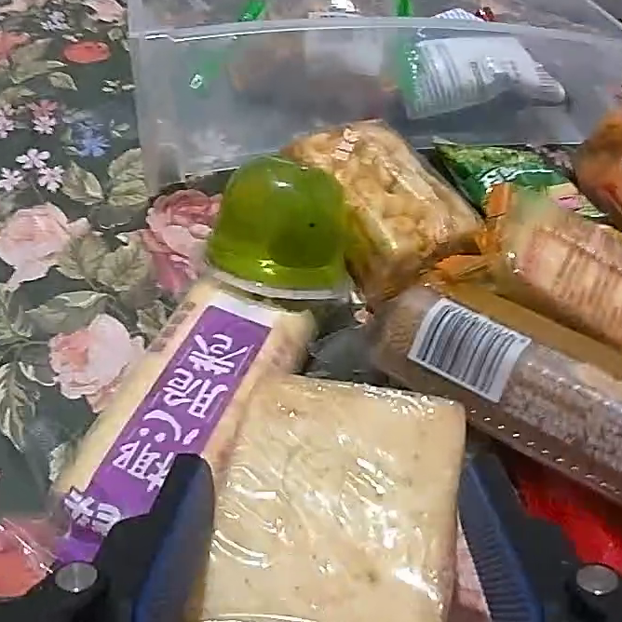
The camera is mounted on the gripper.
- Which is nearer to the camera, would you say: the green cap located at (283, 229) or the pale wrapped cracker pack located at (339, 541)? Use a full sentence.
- Between the green cap located at (283, 229) and the pale wrapped cracker pack located at (339, 541), the lens is nearest to the pale wrapped cracker pack.
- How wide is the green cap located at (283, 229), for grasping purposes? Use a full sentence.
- A grasp on the green cap located at (283, 229) requires a jaw opening of about 4 cm.
